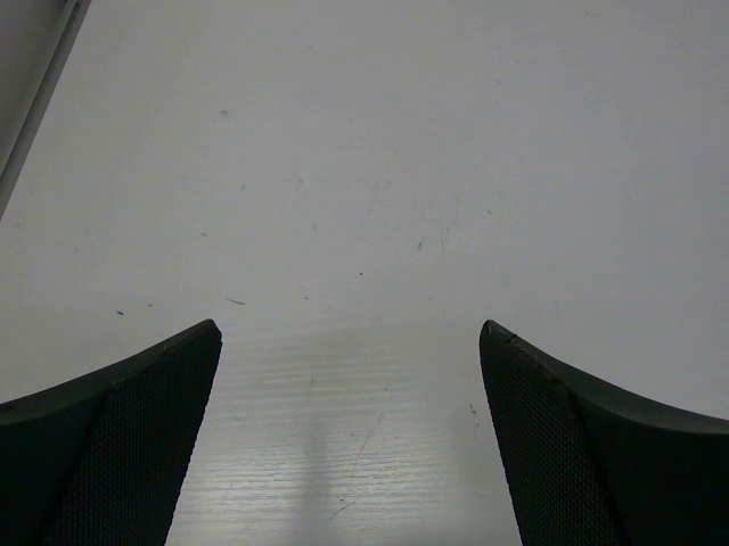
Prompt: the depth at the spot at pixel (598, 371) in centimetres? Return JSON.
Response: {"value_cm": 22.5}

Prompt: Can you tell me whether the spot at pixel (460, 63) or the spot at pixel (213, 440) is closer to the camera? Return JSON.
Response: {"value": "spot at pixel (213, 440)"}

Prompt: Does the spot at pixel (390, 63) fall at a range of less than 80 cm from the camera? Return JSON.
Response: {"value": true}

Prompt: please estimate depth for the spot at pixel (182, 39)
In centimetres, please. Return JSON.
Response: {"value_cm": 40.0}

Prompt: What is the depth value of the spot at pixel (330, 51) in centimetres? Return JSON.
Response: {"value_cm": 37.1}

